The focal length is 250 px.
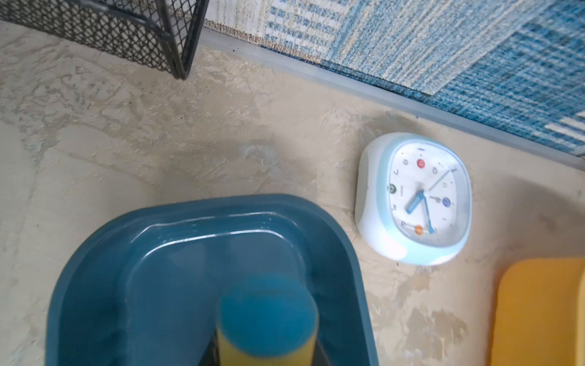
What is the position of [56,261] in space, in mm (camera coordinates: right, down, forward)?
(-168, 52, 162)

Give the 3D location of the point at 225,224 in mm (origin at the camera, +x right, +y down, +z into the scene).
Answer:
(-52, 29, 187)

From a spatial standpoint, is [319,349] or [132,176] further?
[132,176]

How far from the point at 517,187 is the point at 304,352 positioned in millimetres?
319

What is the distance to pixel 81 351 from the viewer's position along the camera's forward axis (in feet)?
0.399

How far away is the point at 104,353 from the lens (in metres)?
0.142

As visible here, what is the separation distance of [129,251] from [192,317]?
64 mm

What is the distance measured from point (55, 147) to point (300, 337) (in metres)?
0.225

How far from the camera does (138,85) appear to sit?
202mm

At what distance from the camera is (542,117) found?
0.300 m

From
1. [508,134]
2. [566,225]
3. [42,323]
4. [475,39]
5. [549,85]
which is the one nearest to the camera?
[42,323]

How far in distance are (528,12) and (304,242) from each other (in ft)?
0.752

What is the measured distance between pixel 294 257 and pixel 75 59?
234mm

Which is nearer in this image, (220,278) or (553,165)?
(220,278)

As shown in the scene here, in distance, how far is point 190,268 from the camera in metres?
0.182

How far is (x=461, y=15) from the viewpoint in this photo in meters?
0.212

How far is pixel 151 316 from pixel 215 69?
0.641 feet

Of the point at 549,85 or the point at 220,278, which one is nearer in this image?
the point at 220,278

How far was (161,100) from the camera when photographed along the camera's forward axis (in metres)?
0.205

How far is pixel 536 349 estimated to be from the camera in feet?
0.636

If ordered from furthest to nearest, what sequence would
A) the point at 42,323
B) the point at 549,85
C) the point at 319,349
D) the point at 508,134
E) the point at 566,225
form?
the point at 508,134 → the point at 566,225 → the point at 549,85 → the point at 42,323 → the point at 319,349

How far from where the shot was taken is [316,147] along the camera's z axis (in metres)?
0.230

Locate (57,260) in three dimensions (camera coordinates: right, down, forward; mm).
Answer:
(-168, 52, 162)
